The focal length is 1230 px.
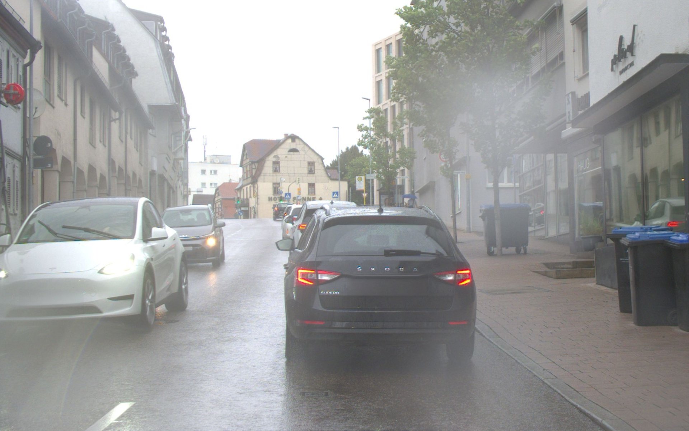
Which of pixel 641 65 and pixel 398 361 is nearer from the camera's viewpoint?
pixel 398 361

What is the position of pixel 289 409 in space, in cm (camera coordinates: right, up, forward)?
(-40, -152, 944)

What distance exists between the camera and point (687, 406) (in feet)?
29.0

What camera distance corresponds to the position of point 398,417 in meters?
10.4

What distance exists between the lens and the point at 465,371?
35.5ft

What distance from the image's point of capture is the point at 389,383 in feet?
34.3

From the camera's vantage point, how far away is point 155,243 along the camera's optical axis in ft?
49.7

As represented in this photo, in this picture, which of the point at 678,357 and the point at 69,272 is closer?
the point at 678,357

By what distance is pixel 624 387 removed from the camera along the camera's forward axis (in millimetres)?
10080

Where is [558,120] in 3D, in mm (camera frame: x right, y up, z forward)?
(5799, 2405, 32907)

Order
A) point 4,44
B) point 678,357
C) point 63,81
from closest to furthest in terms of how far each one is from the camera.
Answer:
point 678,357 → point 4,44 → point 63,81

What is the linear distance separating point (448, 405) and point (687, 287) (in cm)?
460

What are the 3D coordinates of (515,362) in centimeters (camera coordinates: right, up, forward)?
(154, -134, 1091)

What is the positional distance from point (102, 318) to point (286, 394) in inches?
172

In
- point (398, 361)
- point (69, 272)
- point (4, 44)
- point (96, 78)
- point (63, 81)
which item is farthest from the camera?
point (96, 78)

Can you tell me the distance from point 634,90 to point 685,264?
12.0 ft

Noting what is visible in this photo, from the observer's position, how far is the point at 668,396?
9.30 meters

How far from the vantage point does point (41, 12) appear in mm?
38079

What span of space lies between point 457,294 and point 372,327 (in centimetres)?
79

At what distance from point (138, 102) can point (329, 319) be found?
55456 mm

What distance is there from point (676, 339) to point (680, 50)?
162 inches

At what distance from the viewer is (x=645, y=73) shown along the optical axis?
17120 mm

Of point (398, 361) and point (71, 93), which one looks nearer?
point (398, 361)
